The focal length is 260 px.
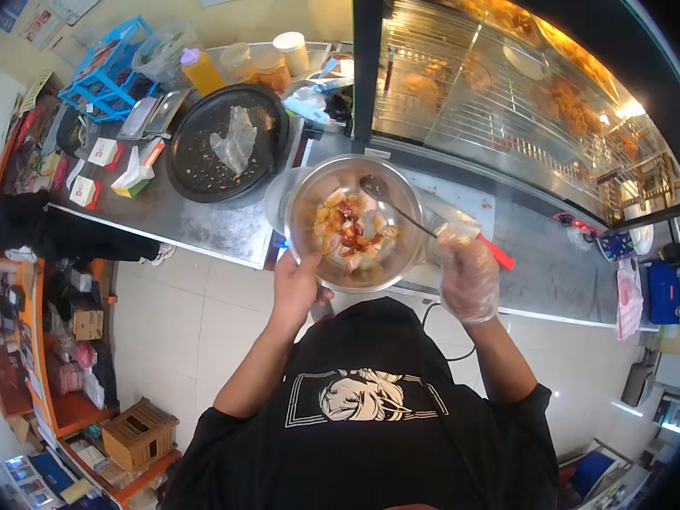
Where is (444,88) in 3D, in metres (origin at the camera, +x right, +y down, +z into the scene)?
(0.231, -0.352, 0.448)

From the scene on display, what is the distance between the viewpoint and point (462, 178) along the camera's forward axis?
640 millimetres

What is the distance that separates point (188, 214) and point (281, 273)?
0.48m

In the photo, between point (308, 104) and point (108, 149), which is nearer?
point (308, 104)

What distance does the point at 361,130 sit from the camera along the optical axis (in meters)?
0.50

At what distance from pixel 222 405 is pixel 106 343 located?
197.7 centimetres

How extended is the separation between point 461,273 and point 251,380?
1.067ft

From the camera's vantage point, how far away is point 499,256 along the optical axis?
0.57m

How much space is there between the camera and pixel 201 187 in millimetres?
609

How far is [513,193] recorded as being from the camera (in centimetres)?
63.2

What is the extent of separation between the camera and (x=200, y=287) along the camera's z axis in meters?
1.45

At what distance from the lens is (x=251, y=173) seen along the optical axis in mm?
601

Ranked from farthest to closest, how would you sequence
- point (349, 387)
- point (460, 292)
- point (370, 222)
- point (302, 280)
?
point (370, 222) → point (302, 280) → point (460, 292) → point (349, 387)

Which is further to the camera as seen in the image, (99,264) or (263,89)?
(99,264)

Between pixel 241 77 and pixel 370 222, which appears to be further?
pixel 241 77

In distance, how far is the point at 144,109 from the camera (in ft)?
1.90

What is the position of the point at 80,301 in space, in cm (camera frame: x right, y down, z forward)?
(-185.9, 34.8, 116.0)

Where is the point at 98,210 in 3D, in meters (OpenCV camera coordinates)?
(-0.921, -0.171, 0.674)

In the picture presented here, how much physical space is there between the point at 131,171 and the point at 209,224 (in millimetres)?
347

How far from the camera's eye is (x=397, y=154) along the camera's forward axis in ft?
2.12

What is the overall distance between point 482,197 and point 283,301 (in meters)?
0.59

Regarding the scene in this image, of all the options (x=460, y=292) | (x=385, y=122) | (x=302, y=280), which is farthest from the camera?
(x=385, y=122)

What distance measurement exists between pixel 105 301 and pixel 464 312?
7.087ft
